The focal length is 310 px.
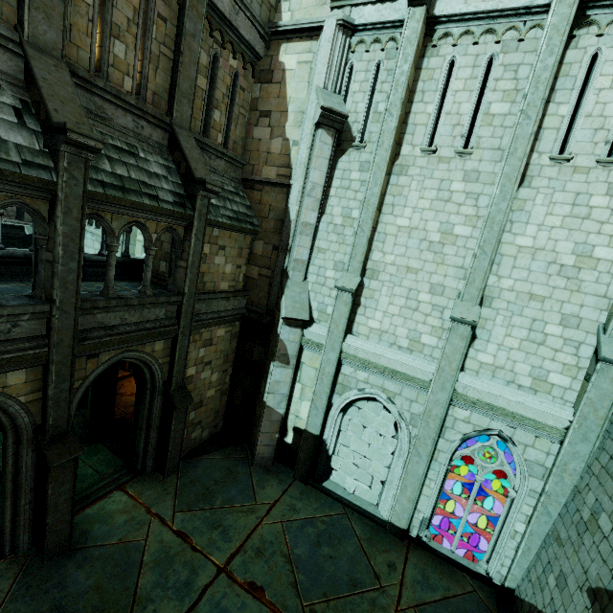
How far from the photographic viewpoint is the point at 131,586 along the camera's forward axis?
22.5ft

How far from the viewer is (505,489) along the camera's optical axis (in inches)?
344

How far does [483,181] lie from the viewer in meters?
8.46

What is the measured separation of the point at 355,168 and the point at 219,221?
4.70m

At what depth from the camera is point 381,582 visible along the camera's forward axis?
811 centimetres

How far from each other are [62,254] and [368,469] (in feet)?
34.7

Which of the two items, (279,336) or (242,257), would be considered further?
(242,257)

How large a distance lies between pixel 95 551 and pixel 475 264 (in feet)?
39.3

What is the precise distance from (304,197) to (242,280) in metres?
3.74

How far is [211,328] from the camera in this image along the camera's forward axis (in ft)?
34.0

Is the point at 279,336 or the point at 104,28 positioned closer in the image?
the point at 104,28

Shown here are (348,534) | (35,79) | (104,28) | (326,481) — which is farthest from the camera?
(326,481)

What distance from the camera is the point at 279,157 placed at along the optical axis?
10969 millimetres

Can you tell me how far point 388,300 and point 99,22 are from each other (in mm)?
9778

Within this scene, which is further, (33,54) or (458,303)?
(458,303)

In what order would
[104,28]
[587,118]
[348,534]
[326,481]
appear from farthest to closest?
[326,481] → [348,534] → [587,118] → [104,28]

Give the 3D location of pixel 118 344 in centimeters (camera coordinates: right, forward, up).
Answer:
(-456, 742, -92)

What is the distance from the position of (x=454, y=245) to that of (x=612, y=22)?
586 centimetres

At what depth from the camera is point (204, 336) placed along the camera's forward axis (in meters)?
10.2

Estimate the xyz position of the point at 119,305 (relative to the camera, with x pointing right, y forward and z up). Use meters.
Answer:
(-4.42, 7.24, 0.03)

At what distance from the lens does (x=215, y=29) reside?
8953 millimetres

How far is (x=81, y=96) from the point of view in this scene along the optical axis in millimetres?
6629

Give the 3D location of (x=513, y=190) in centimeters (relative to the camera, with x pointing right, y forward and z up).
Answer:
(522, 772, 293)
